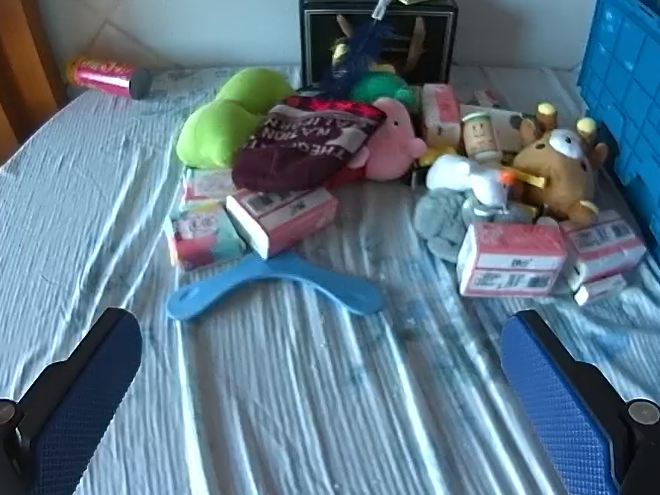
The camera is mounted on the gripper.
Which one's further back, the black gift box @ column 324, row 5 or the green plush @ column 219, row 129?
black gift box
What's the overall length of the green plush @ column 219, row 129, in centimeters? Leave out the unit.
20.1
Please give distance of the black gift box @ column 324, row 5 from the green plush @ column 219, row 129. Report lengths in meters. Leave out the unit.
0.297
